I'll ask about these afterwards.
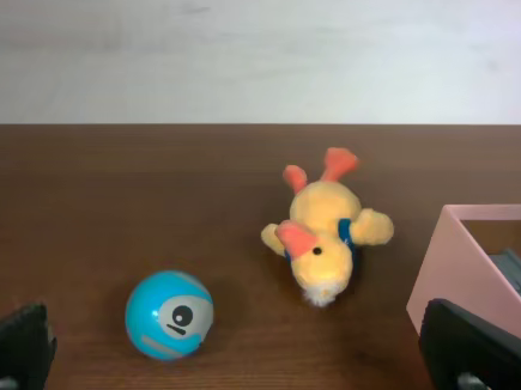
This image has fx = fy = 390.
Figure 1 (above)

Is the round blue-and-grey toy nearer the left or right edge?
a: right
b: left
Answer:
b: left
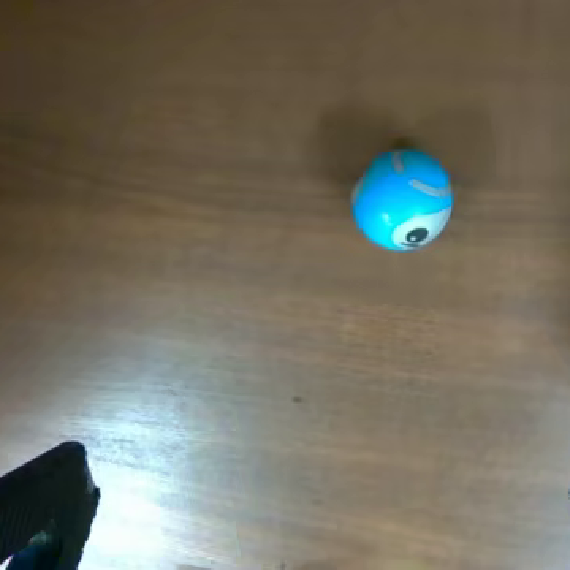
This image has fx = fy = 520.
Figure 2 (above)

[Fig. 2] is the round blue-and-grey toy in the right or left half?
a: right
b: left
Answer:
a: right
